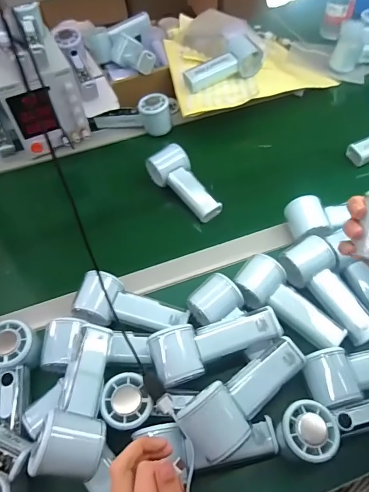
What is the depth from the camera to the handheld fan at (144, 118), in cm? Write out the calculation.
Edge pixels: (94, 118), (171, 118)
Actual size parallel to the image plane ≈ 14.8 cm
Size in the image = 171 - 94 = 77 px
Focal length ≈ 370 px
Depth = focal length · actual size / size in the image = 370 · 14.8 / 77 = 71.1 cm
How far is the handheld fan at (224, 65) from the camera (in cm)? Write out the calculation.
Edge pixels: (191, 92), (255, 42)
Actual size parallel to the image plane ≈ 15.6 cm
Size in the image = √((255 - 191)² + (92 - 42)²) = 81 px
Depth = focal length · actual size / size in the image = 370 · 15.6 / 81 = 71.3 cm
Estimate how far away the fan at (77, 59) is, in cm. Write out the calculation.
Edge pixels: (62, 27), (96, 97)
Actual size parallel to the image plane ≈ 14.9 cm
Size in the image = √((96 - 62)² + (97 - 27)²) = 78 px
Depth = focal length · actual size / size in the image = 370 · 14.9 / 78 = 70.7 cm
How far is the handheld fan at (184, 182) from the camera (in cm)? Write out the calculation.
Edge pixels: (158, 151), (208, 221)
Actual size parallel to the image plane ≈ 14.4 cm
Size in the image = √((208 - 158)² + (221 - 151)²) = 86 px
Depth = focal length · actual size / size in the image = 370 · 14.4 / 86 = 62.0 cm
